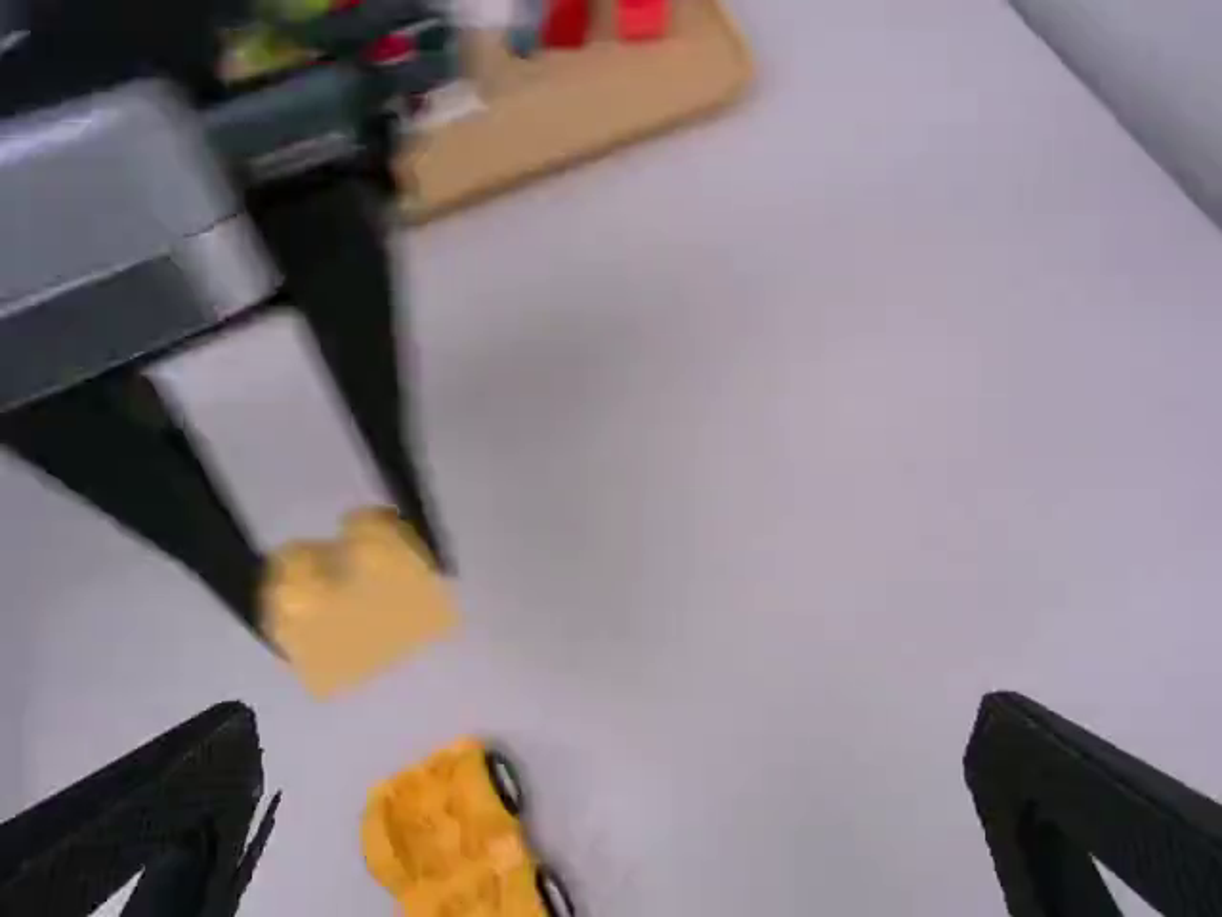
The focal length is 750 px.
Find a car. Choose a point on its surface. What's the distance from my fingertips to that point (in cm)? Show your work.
Where the fingertips would meet: at (618, 742), depth ≈ 9.5 cm
Car: at (443, 835), depth ≈ 29.4 cm
Ahead = object depth − fingertip depth = 29.4 − 9.5 = 19.9 cm
Right of the fingertips ≈ -6.7 cm
Down from the fingertips ≈ 11.0 cm
Straight-line distance = √(ahead² + right² + down²) = √(19.9² + (-6.7)² + 11.0²) = 23.7 cm
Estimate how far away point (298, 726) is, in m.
0.341
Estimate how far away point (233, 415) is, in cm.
41.8
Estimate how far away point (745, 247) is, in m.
0.409
